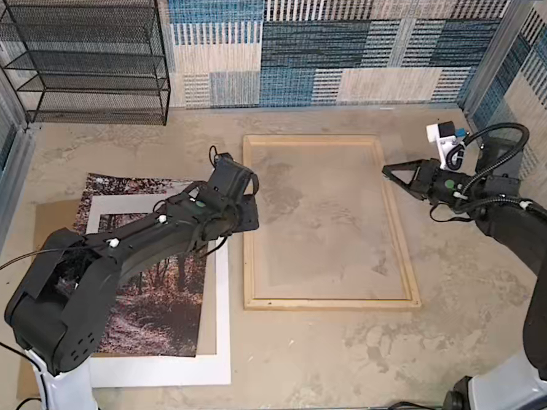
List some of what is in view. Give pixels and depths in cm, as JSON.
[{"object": "white photo mat board", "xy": [211, 364], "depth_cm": 83.4}, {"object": "autumn forest photo print", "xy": [166, 320], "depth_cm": 88.4}, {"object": "black wire mesh shelf", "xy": [75, 54], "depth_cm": 112.7}]
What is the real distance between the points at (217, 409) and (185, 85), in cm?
75.3
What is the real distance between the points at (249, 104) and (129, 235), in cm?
76.9
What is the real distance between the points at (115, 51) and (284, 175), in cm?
50.2
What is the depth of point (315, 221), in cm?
102.7
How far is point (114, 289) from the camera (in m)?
0.502
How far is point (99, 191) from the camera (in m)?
1.071
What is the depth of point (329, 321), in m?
0.883
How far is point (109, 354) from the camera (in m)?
0.842
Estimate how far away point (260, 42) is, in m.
1.125
